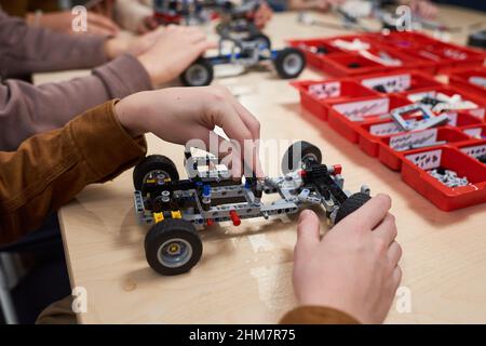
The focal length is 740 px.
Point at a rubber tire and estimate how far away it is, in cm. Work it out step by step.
Position in the image: (166, 235)
Edges: (146, 257), (197, 231)
Size in the image = √((197 - 146)² + (257 - 231)²) = 57 px
Physical size ≈ 5.1 cm
Depth = focal length · physical size / size in the image = 740 · 5.1 / 57 = 66.2 cm
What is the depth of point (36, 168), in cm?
74.5
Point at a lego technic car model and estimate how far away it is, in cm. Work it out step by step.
Position in the image: (228, 200)
Edges: (137, 215), (366, 187)
Size in the image = √((366 - 137)² + (215 - 187)²) = 231 px
Physical size ≈ 22.8 cm
Depth = focal length · physical size / size in the image = 740 · 22.8 / 231 = 73.0 cm
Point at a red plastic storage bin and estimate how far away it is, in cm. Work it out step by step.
Position in the image: (328, 94)
Edges: (300, 97), (377, 93)
Size in the image = √((377 - 300)² + (97 - 93)²) = 77 px
Physical size ≈ 10.6 cm
Depth = focal length · physical size / size in the image = 740 · 10.6 / 77 = 101.9 cm
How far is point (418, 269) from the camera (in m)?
0.679
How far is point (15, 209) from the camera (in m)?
0.738
